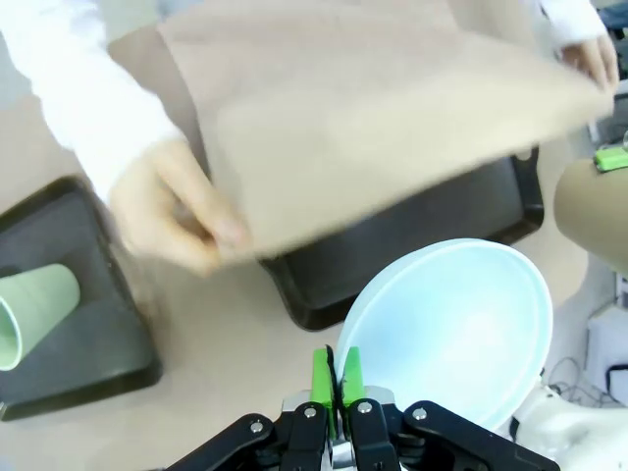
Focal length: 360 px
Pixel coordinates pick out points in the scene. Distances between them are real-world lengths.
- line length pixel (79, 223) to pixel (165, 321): 6.6 in
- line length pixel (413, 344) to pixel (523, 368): 2.5 in
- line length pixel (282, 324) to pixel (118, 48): 16.5 in
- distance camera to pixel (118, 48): 14.2 in
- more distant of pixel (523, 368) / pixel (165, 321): pixel (165, 321)
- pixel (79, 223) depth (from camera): 15.1 in
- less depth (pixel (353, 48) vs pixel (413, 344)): pixel (413, 344)
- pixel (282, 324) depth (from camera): 17.5 in
